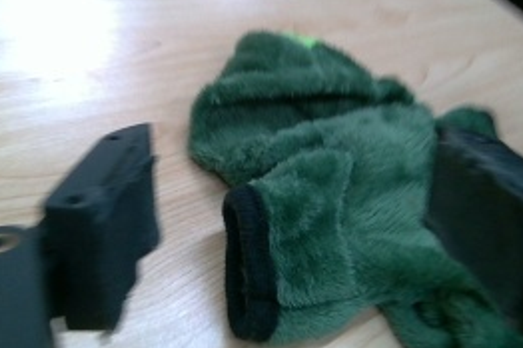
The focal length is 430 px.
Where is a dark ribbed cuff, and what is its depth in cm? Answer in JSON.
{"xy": [250, 275], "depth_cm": 15.0}
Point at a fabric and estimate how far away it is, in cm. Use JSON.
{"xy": [316, 133], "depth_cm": 18.8}
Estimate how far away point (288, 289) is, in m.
0.15
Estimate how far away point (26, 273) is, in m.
0.06
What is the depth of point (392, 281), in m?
0.16
